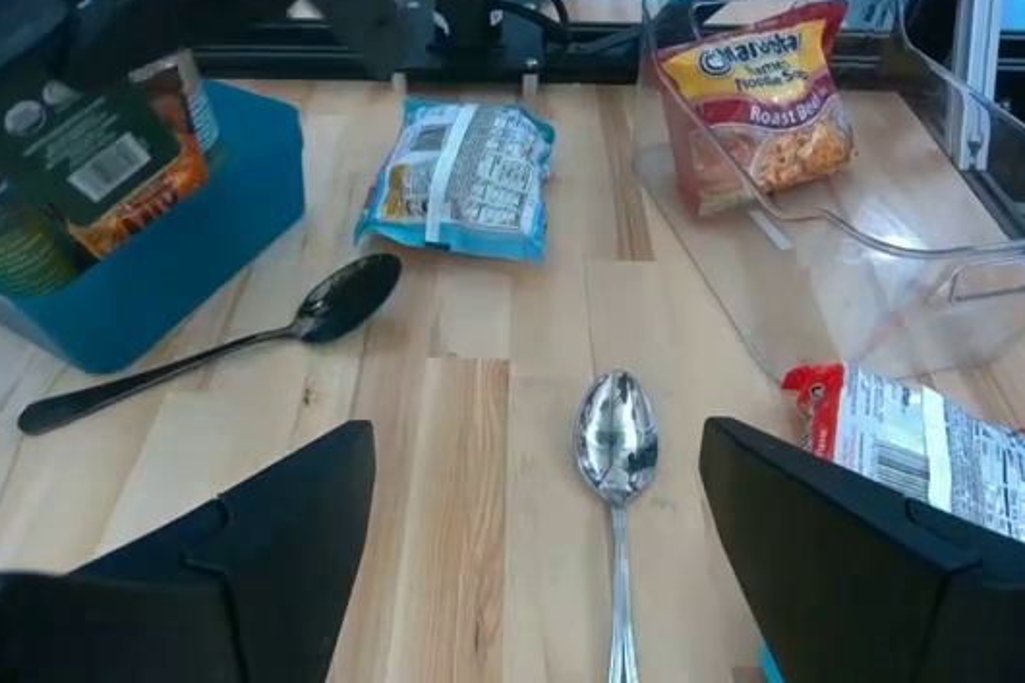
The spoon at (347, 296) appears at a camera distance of 33.2 centimetres.
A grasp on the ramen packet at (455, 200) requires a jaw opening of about 10.0 centimetres.
